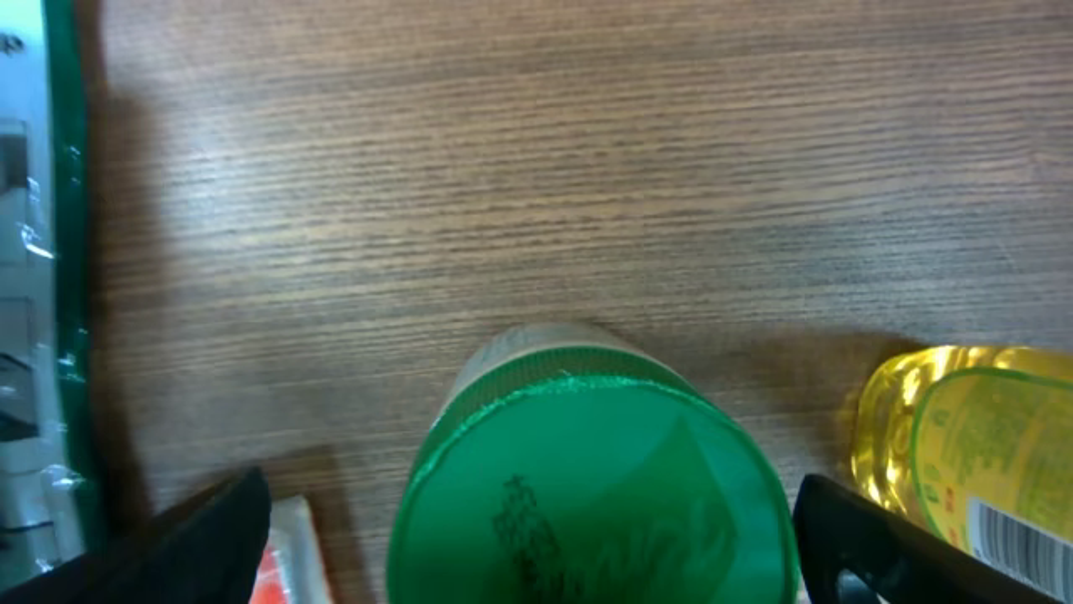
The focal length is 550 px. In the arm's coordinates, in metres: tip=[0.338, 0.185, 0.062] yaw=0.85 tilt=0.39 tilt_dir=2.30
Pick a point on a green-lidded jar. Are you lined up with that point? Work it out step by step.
Green-lidded jar: pixel (577, 445)
Where the gripper would land: (529, 500)
Error right in the picture ≈ 0.005 m
Error up in the picture ≈ 0.015 m
Picture right, in the arm's axes = (cos(yaw), sin(yaw)) = (cos(0.85), sin(0.85)) = (0.660, 0.751)
Picture up, in the arm's axes = (-sin(yaw), cos(yaw)) = (-0.751, 0.660)
Move = error right · picture right + error up · picture up = 0.005 · (0.660, 0.751) + 0.015 · (-0.751, 0.660) = (-0.008, 0.014) m
New position = tip + move = (0.338, 0.185) + (-0.008, 0.014) = (0.330, 0.199) m
Distance to move = √((-0.008)² + 0.014²) = 0.016 m
Lined up (within 0.02 m)? 0.016 < 0.02, so yes
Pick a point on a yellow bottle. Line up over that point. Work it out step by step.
Yellow bottle: pixel (961, 452)
Where the gripper would land: (529, 500)
Error right in the picture ≈ 0.108 m
Error up in the picture ≈ -0.003 m
Picture right, in the arm's axes = (cos(yaw), sin(yaw)) = (cos(0.85), sin(0.85)) = (0.660, 0.751)
Picture up, in the arm's axes = (-sin(yaw), cos(yaw)) = (-0.751, 0.660)
Move = error right · picture right + error up · picture up = 0.108 · (0.660, 0.751) + (-0.003) · (-0.751, 0.660) = (0.074, 0.079) m
New position = tip + move = (0.338, 0.185) + (0.074, 0.079) = (0.412, 0.264) m
Distance to move = √(0.074² + 0.079²) = 0.108 m
Lined up before the move (within 0.02 m)? 0.108 ≥ 0.02, so no
